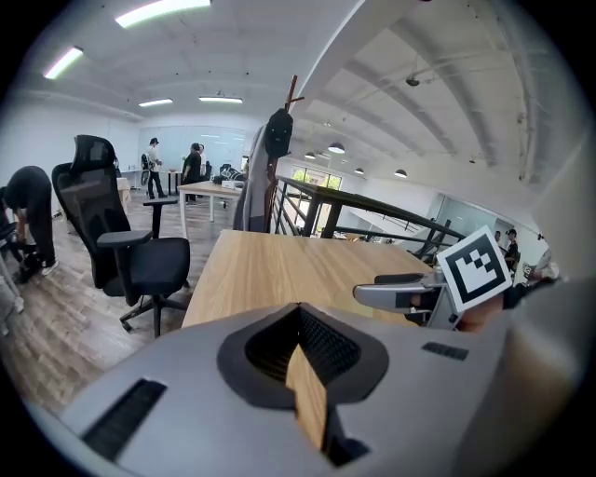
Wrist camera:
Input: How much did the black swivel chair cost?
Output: The price of the chair cannot be determined from the photo.
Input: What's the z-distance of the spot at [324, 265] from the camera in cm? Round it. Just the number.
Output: 50
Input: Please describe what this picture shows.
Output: The picture shows a wide-angle view of a bright, open office-like room with a wooden table, a black swivel chair, a dark railing and several people in the background, with part of a grey gripper in the foreground.
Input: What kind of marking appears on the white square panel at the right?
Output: It bears a black-and-white blocky pattern resembling a fiducial marker.
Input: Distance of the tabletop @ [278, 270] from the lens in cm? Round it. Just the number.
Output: 42
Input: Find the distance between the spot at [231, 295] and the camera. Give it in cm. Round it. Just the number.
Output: 29
